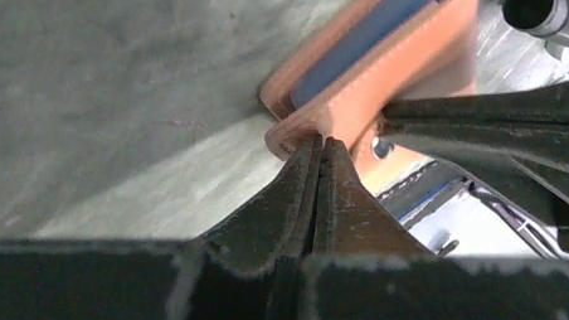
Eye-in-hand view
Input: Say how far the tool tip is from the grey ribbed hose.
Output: Around 13 centimeters to the grey ribbed hose.
